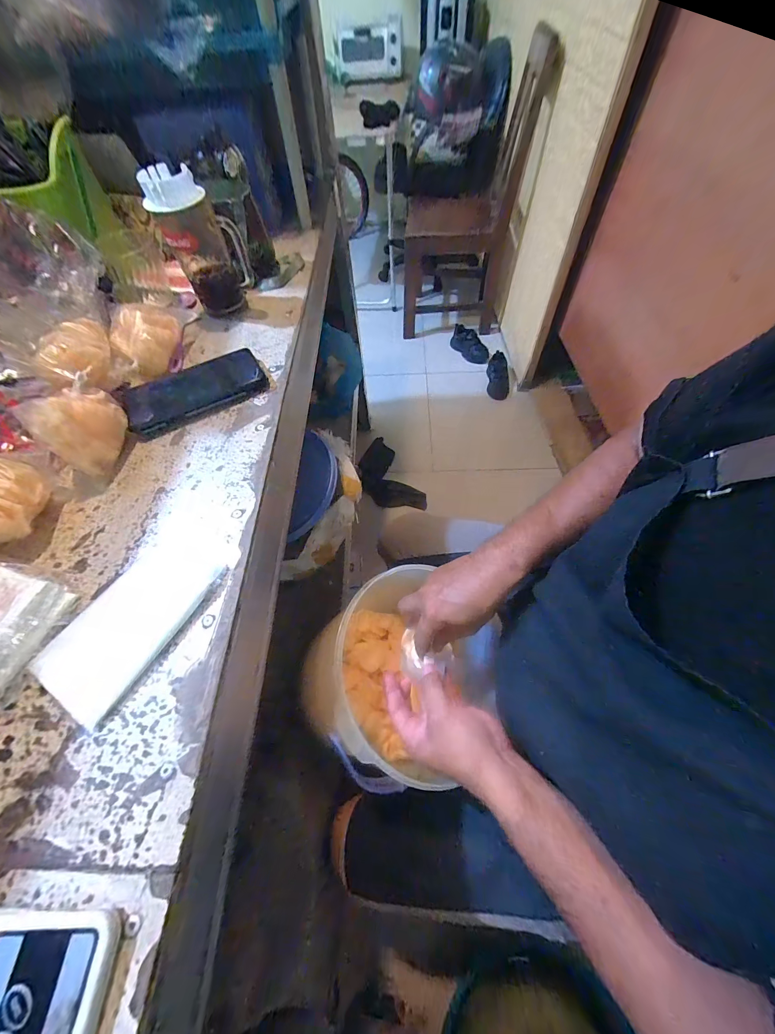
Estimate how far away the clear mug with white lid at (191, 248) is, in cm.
46.0
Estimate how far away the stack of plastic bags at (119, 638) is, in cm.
29.3
